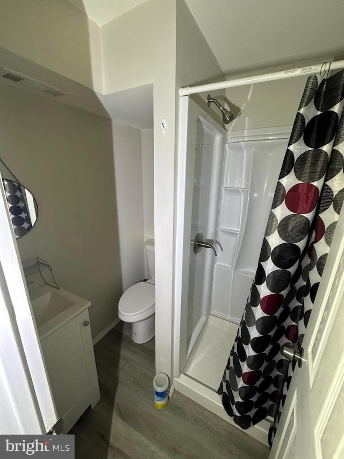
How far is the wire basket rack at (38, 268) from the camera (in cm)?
132.0
